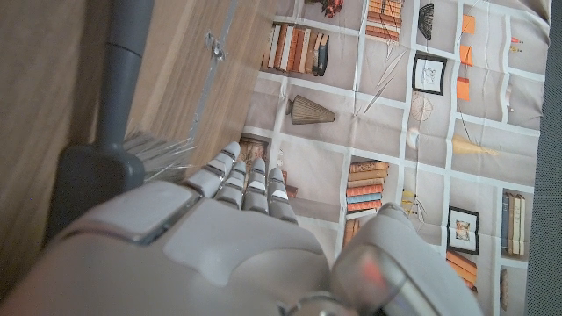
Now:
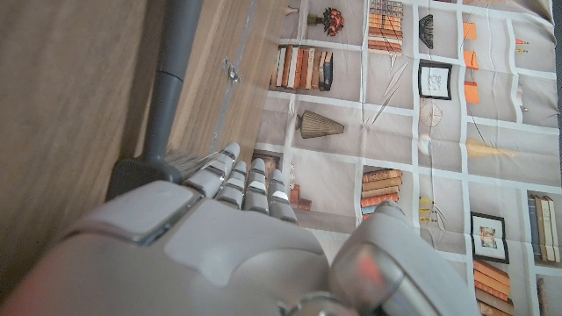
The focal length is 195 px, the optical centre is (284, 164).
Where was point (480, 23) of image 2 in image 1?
[480, 17]
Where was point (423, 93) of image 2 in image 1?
[416, 86]
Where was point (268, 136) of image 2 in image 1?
[257, 119]
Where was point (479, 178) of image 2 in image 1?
[460, 174]
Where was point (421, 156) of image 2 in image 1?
[408, 150]
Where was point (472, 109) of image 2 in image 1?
[462, 106]
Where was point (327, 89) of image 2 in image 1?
[321, 74]
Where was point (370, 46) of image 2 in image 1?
[367, 32]
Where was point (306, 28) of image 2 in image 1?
[303, 6]
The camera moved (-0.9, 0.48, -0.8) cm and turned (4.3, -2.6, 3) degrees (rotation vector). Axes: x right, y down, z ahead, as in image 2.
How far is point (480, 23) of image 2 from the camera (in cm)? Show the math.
In image 1: (480, 17)
Lens distortion: small, but non-square pixels can throw off triangulation
Depth by eye ≈ 61.3 cm
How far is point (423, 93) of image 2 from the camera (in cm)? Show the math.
In image 1: (416, 86)
Lens distortion: small
Corrected for the turn = (416, 86) rotated by (-4.3, 2.6, -3) degrees = (421, 93)
Parallax in x = 421 - 423 = -2 px, too small to triangulate
Depth by eye ≈ 57.4 cm
